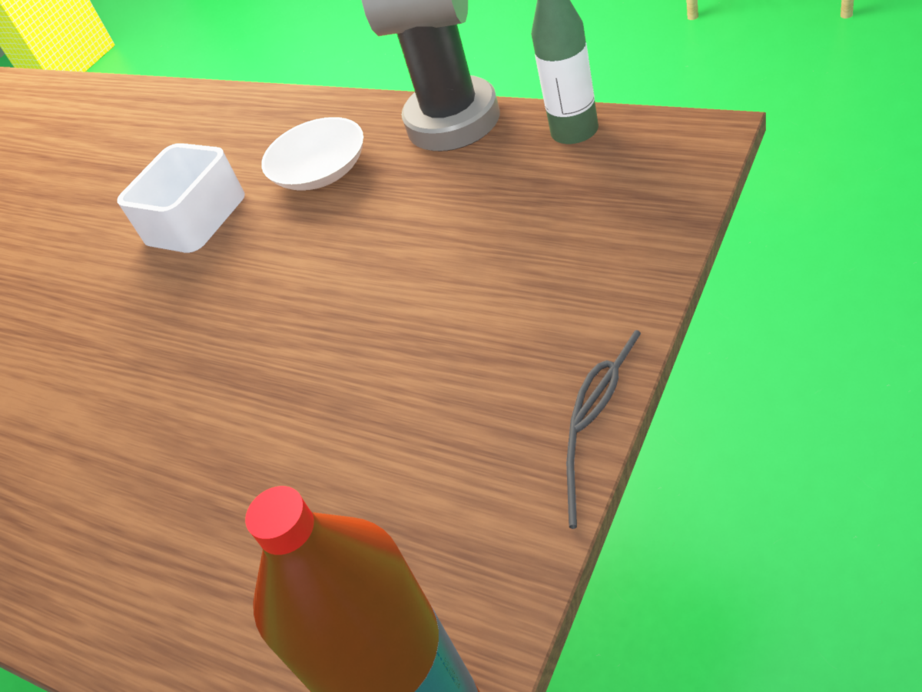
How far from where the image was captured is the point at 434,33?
106.6 cm

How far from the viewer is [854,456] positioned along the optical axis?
144.3 cm

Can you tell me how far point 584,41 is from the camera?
3.370ft

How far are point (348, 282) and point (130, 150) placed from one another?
1.753ft

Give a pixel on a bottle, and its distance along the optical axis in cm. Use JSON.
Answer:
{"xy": [345, 603], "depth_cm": 46.8}

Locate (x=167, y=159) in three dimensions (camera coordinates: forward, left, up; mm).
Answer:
(1193, 388, 246)

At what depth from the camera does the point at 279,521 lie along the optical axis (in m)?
0.443

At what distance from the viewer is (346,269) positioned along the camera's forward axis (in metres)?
1.050

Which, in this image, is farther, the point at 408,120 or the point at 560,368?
the point at 408,120

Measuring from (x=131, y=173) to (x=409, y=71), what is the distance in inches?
18.22

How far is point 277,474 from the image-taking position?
0.870 m

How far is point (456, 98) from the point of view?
1.134 meters

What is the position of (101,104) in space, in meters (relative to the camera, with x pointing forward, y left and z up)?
(1.477, 0.587, 0.395)

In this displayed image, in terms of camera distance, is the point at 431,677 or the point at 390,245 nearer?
the point at 431,677

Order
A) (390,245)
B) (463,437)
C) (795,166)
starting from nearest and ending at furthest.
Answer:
(463,437) → (390,245) → (795,166)

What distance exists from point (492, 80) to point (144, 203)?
1.453 metres

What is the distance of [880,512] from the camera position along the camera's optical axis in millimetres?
1371

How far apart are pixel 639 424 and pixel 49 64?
2.785 m

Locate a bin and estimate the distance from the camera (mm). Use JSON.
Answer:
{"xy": [192, 207], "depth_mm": 1120}
